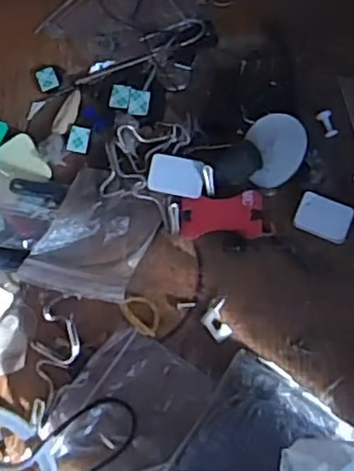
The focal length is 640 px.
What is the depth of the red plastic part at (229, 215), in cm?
30.4
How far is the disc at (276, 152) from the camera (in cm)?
30.9
